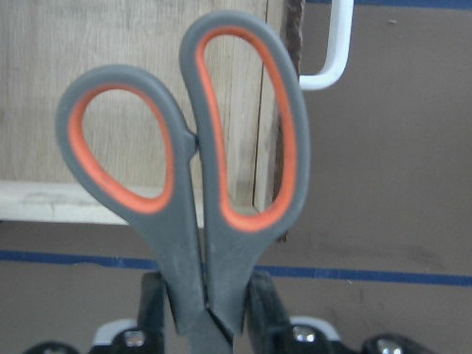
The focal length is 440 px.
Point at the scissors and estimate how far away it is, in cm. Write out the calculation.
Position in the image: (208, 306)
Endpoints: (139, 231), (307, 127)
Span in pixels = √((307 - 139)² + (231 - 127)²) = 198 px
Real span ≈ 7.2 cm
Depth = focal length × real span / span in pixels = 440 × 7.2 / 198 = 16.0 cm
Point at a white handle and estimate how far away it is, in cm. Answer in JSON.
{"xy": [336, 60], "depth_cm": 23.9}
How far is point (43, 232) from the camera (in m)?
0.413
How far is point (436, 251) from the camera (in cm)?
39.7
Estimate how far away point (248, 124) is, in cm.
25.1
